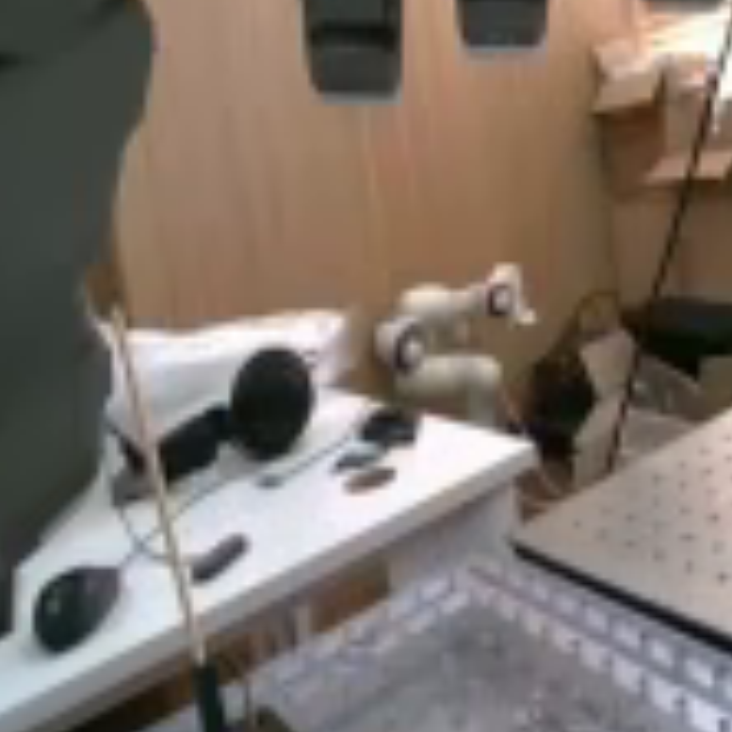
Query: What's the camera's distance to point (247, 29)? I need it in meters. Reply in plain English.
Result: The camera sees point (247, 29) at a depth of 2.651 metres.
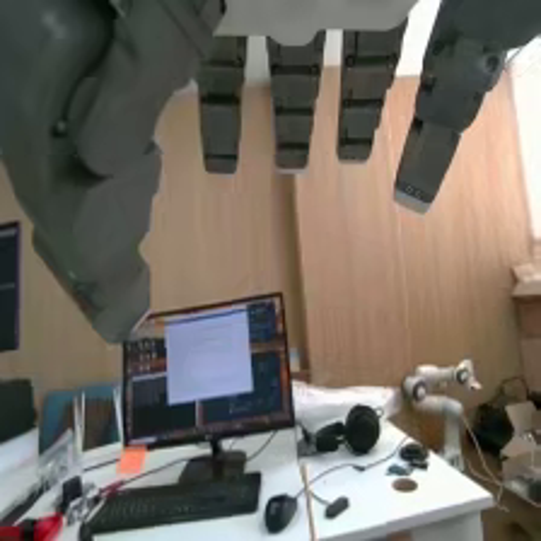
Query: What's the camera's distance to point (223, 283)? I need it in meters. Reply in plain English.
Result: The camera sees point (223, 283) at a depth of 2.629 metres.
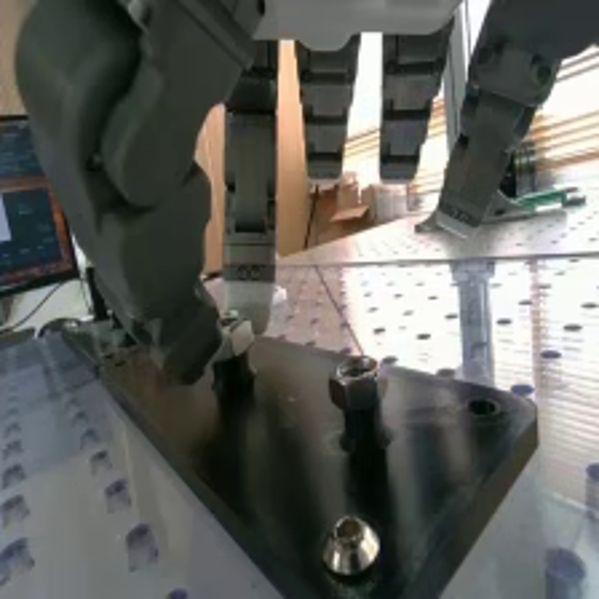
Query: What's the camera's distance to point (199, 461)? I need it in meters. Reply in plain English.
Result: The camera sees point (199, 461) at a depth of 0.098 metres.
